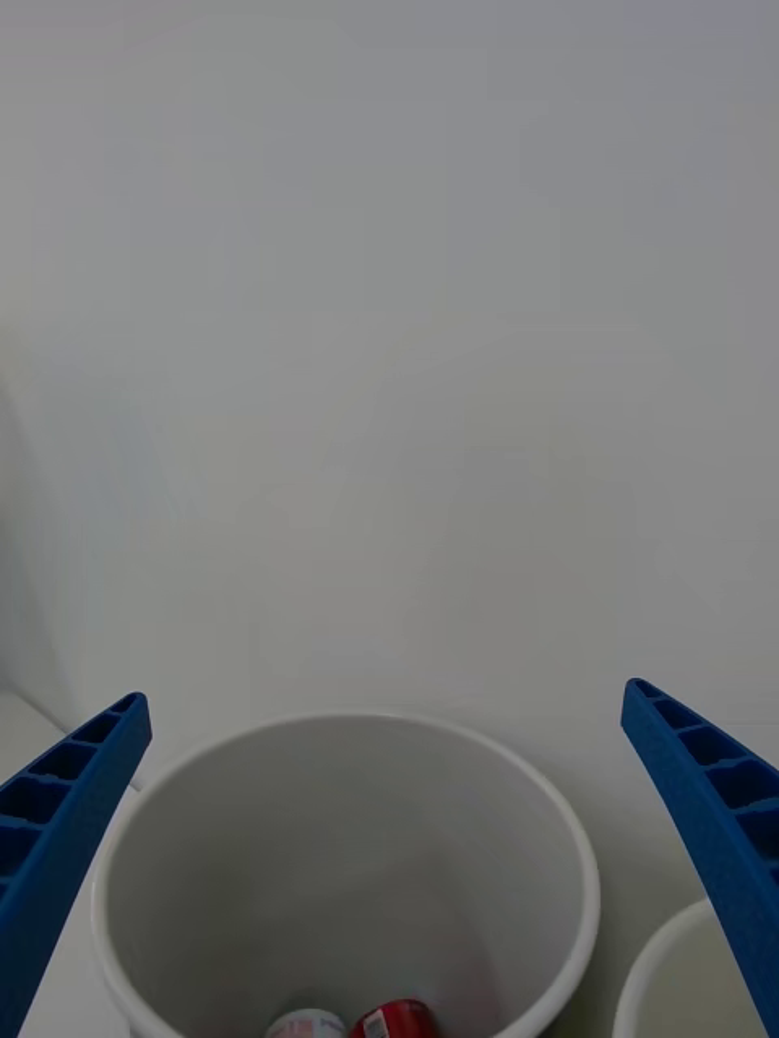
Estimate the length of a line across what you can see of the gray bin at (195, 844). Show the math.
Real size ≈ 19.5 cm
Edges: (98, 876), (598, 876)
Size in the image = 598 - 98 = 500 px
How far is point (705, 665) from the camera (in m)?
0.279
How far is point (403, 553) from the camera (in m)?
0.374
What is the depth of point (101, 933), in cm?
21.7
